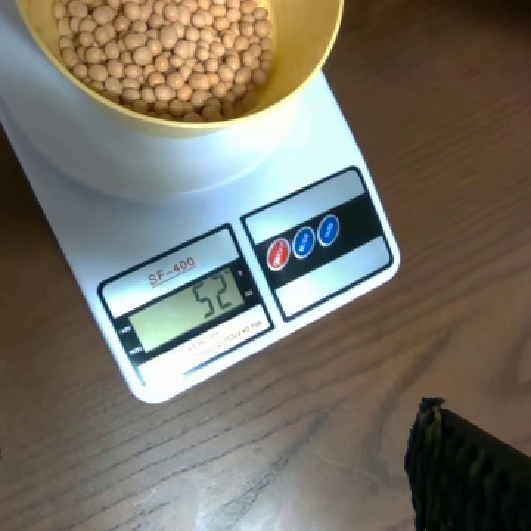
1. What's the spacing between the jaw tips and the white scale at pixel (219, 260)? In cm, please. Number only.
13.5
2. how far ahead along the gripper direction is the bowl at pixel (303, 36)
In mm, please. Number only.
146
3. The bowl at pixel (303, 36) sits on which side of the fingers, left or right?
right
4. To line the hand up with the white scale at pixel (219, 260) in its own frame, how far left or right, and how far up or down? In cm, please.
right by 0.5, down by 2.5
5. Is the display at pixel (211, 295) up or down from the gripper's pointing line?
down
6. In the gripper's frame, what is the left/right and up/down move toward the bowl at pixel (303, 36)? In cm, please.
right by 3.9, up by 7.1
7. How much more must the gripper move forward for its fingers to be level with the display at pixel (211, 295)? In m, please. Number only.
0.126
